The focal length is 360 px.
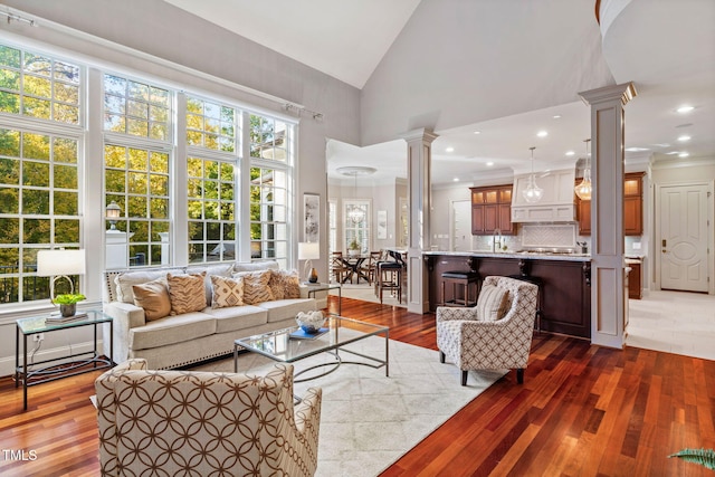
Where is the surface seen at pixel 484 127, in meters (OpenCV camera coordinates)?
(1.96, -1.71, 5.63)

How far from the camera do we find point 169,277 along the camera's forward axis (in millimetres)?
3828

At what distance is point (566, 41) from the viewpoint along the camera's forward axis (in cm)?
449

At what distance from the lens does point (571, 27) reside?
4438mm

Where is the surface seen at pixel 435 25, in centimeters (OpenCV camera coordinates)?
(122, -335, 572)

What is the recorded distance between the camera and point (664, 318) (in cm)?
546

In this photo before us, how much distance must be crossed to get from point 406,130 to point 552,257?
3.08m

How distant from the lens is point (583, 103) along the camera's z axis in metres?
4.52

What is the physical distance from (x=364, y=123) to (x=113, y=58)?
4032 millimetres

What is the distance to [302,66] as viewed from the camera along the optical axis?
5.95 metres

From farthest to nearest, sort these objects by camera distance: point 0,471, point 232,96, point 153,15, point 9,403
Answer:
point 232,96 > point 153,15 > point 9,403 > point 0,471

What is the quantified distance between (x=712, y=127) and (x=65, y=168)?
8717 millimetres

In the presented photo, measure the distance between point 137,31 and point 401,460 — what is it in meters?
5.03

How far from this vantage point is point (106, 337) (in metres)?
3.79

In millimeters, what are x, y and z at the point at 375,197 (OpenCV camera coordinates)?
(560, -1256, 11078)

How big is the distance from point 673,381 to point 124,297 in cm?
513

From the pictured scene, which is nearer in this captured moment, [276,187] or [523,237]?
[276,187]

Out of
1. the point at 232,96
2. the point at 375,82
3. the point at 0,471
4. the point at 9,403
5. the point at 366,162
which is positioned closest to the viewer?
the point at 0,471

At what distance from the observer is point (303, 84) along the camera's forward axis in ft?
19.7

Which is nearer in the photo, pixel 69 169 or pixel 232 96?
pixel 69 169

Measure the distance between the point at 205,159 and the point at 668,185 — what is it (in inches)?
368

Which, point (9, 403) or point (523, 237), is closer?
point (9, 403)

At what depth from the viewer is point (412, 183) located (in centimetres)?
597
